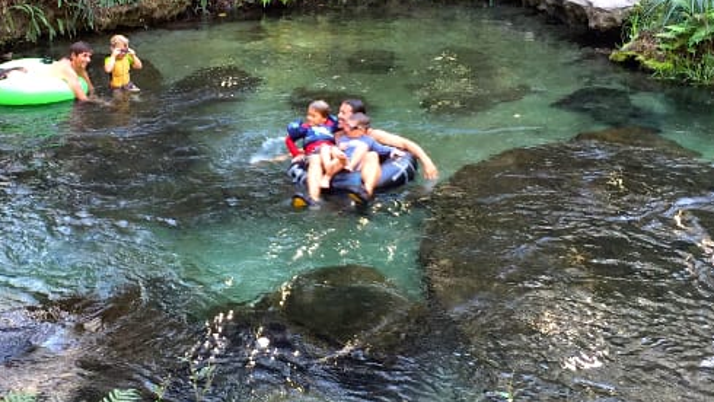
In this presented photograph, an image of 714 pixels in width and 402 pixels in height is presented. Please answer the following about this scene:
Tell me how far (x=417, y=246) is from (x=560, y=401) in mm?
2298

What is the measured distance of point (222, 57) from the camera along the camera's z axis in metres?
12.9

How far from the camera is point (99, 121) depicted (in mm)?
10594

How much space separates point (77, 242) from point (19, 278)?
72 centimetres

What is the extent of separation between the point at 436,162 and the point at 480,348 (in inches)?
136

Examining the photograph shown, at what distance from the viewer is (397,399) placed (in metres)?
6.06

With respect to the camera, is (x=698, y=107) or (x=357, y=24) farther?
(x=357, y=24)

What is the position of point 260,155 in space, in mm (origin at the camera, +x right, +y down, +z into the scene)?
(-931, -441, 9862)

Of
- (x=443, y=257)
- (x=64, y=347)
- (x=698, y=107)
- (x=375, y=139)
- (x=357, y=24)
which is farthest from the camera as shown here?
(x=357, y=24)

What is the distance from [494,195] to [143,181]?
3.11 m

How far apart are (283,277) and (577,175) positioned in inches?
133

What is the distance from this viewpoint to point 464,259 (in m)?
7.91

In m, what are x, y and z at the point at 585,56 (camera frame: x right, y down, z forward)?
(2.92, -1.87, 13.50)

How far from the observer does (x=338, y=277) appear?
24.8 ft

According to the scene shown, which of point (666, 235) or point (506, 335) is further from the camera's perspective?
point (666, 235)

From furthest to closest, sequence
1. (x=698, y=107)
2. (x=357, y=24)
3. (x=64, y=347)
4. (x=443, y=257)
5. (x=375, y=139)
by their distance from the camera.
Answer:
(x=357, y=24) → (x=698, y=107) → (x=375, y=139) → (x=443, y=257) → (x=64, y=347)

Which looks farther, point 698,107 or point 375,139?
point 698,107

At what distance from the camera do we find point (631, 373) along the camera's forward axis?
645 cm

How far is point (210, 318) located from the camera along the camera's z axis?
6938 millimetres

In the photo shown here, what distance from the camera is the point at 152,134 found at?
10.3 m

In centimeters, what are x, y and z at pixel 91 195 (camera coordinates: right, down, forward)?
(-230, -4, 877)

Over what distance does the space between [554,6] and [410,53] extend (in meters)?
2.73

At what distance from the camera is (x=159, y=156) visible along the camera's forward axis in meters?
9.72
